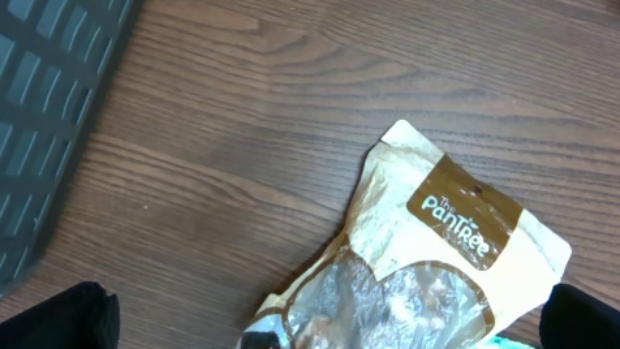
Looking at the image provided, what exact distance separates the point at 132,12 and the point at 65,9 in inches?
3.63

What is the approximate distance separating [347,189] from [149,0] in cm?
21.7

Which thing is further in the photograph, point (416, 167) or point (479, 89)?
point (479, 89)

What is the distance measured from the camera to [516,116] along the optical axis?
13.05 inches

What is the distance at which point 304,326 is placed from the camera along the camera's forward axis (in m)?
0.294

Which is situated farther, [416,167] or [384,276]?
[416,167]

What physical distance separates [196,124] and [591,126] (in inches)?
12.35

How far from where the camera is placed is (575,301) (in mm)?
83

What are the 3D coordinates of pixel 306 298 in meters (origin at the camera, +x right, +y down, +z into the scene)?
(-0.002, 0.085, 0.294)

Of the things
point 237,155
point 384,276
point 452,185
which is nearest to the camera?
point 384,276

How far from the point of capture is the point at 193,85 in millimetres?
328

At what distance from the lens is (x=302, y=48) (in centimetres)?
33.2

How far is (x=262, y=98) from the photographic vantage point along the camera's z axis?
329 millimetres

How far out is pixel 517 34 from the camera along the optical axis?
33.7 cm

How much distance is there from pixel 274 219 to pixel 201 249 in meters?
0.059

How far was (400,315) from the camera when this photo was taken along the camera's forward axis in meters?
0.282

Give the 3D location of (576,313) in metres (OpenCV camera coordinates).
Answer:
(0.052, 0.027, 0.082)

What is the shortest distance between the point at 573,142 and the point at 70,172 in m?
0.383

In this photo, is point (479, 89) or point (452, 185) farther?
point (479, 89)

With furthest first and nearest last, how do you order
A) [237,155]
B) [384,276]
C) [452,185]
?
[237,155]
[452,185]
[384,276]

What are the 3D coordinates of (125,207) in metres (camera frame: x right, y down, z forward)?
(-0.139, 0.025, 0.321)

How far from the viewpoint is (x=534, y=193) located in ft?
1.074

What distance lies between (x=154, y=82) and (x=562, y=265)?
13.02 inches
